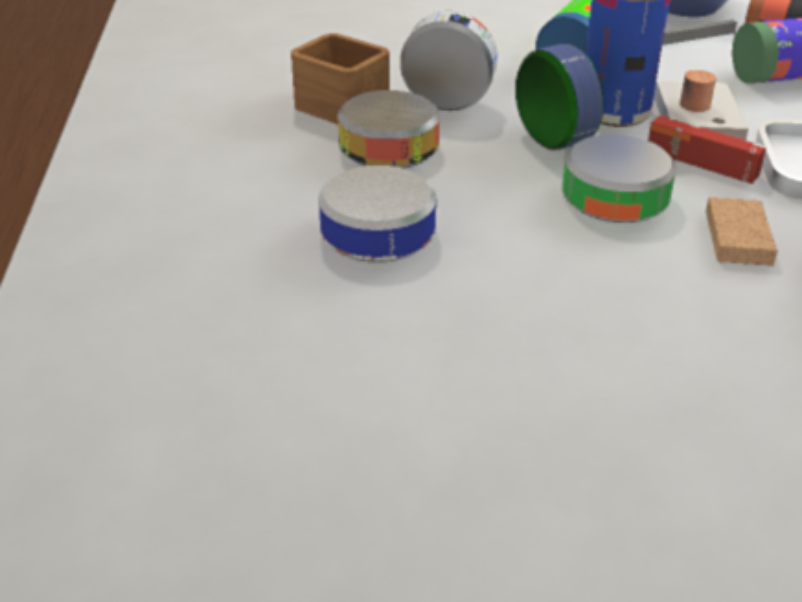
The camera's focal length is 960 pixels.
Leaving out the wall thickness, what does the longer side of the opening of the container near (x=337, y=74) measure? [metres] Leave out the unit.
0.060
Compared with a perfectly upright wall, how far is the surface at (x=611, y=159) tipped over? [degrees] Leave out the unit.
90
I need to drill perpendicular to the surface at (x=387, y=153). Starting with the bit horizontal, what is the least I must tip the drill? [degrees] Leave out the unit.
0
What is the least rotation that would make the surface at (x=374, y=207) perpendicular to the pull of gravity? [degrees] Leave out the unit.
0
